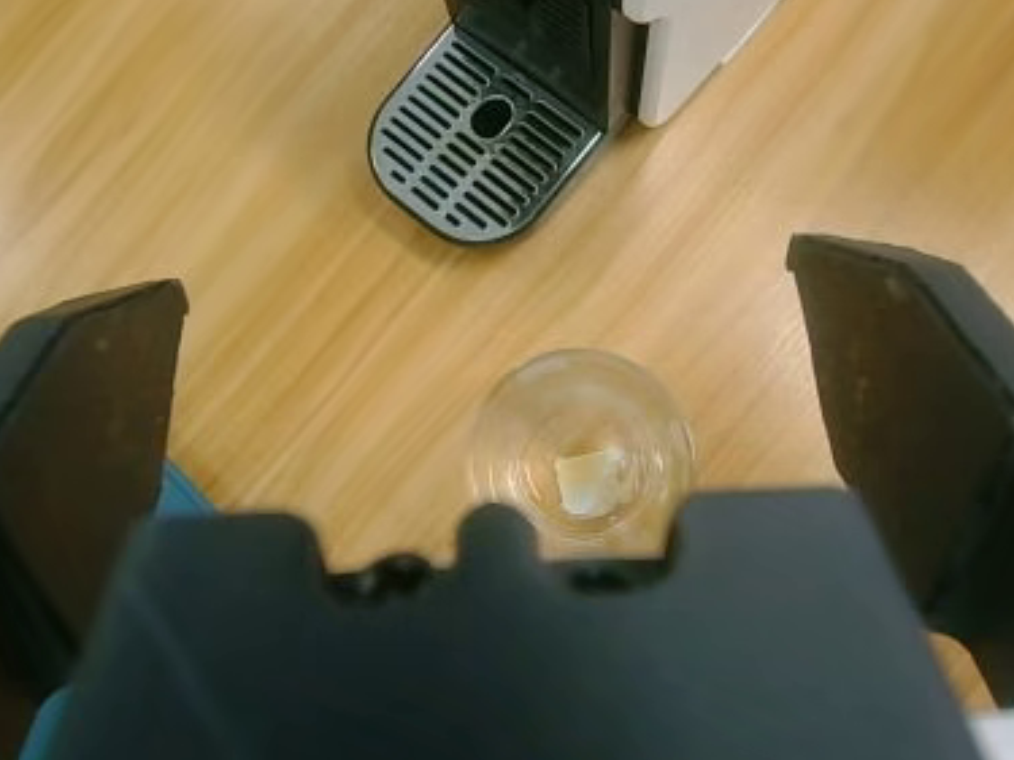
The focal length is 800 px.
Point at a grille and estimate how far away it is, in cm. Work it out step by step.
Pixel: (477, 150)
Opposite edges: (396, 91), (546, 202)
Apparent size = sqrt((546 - 396)^2 + (202 - 91)^2) = 187 px
Actual size: about 8.2 cm
Depth = focal length * actual size / apparent size = 800 * 8.2 / 187 = 35.1 cm
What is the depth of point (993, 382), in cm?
7.9
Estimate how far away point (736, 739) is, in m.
0.044
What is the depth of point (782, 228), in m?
0.337
